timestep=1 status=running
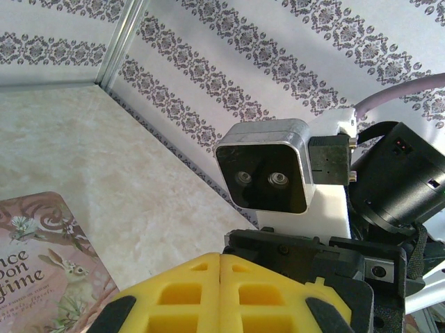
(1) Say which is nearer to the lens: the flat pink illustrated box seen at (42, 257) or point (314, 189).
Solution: point (314, 189)
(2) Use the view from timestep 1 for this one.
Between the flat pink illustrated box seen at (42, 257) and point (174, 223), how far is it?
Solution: 289 millimetres
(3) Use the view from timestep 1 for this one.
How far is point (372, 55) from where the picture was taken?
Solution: 570 millimetres
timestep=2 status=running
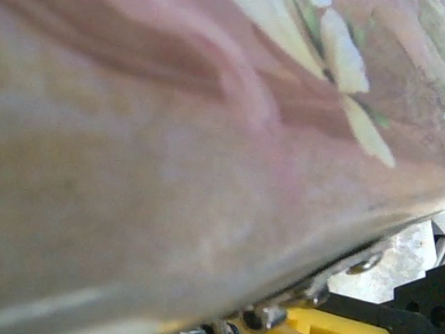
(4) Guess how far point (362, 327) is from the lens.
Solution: 126 millimetres
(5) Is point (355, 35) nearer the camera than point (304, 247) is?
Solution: no
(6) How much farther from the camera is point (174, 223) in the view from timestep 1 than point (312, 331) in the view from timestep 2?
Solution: 444 millimetres
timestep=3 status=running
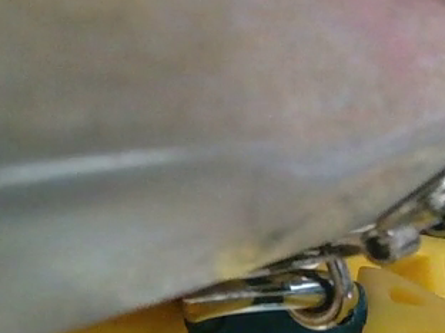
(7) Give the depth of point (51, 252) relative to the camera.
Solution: 49 millimetres
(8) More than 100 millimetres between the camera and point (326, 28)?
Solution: no
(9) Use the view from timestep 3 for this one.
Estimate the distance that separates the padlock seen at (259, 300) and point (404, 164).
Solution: 24 millimetres
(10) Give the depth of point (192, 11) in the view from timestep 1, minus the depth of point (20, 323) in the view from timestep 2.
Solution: 637 millimetres
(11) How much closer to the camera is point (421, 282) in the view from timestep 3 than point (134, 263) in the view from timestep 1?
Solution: 345 millimetres
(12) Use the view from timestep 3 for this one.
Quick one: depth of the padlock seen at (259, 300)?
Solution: 71 millimetres
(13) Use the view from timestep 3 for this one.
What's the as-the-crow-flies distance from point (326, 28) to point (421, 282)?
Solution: 66 millimetres
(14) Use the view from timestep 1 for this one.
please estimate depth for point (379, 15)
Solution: 545 millimetres
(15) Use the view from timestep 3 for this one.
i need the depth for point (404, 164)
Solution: 66 millimetres
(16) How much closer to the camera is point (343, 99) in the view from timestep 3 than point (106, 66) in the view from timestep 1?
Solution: 740 millimetres
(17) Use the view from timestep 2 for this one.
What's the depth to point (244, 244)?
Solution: 68 millimetres
